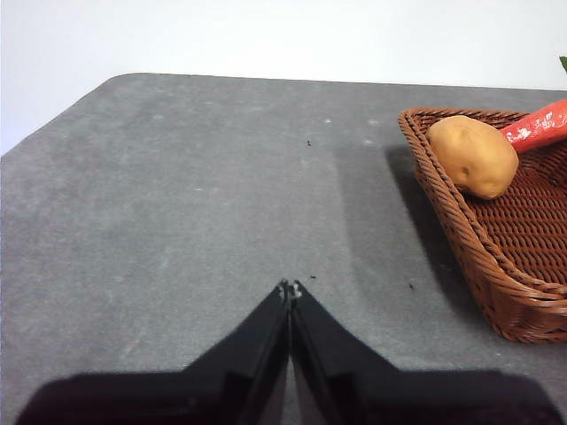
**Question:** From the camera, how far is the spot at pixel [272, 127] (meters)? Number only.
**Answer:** 0.536

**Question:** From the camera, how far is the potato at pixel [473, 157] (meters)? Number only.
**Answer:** 0.350

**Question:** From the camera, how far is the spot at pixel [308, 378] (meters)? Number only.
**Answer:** 0.093

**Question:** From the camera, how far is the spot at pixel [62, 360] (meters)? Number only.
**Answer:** 0.235

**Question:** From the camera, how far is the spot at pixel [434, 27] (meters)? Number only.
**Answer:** 0.679

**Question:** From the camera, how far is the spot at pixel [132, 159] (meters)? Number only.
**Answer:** 0.443

